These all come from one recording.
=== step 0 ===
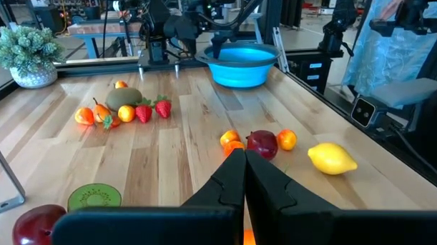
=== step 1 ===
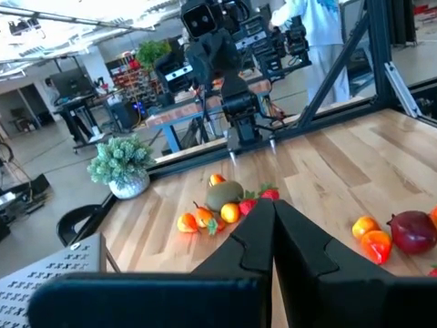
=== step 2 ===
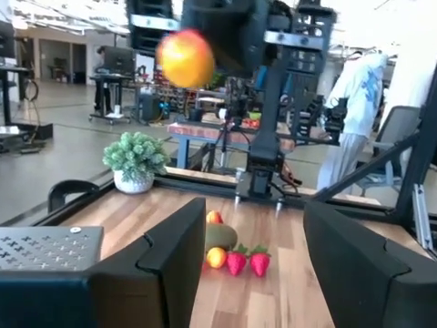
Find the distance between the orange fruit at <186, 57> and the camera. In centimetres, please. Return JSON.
{"estimate_cm": 17.5}
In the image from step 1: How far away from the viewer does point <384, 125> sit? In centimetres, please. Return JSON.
{"estimate_cm": 63.5}
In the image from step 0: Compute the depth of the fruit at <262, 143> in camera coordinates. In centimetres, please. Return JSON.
{"estimate_cm": 33.6}
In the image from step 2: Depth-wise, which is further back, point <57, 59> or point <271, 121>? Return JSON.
{"estimate": "point <57, 59>"}
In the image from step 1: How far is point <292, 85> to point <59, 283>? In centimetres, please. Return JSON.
{"estimate_cm": 417.7}
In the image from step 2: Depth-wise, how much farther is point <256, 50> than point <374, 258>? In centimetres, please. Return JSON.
{"estimate_cm": 18.3}
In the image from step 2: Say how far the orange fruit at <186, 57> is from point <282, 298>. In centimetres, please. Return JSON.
{"estimate_cm": 38.3}
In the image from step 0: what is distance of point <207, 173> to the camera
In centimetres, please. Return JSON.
{"estimate_cm": 33.6}
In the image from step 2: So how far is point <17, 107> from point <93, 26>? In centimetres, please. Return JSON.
{"estimate_cm": 181.7}
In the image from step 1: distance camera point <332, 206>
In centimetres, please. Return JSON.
{"estimate_cm": 44.4}
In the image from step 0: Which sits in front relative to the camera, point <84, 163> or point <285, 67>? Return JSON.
{"estimate": "point <84, 163>"}
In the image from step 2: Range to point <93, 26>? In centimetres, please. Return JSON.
{"estimate_cm": 511.2}
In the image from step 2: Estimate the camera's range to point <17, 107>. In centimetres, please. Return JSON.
{"estimate_cm": 478.8}
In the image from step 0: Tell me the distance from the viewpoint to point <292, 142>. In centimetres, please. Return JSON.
{"estimate_cm": 36.7}
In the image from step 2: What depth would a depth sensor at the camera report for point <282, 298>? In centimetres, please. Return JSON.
{"estimate_cm": 43.0}
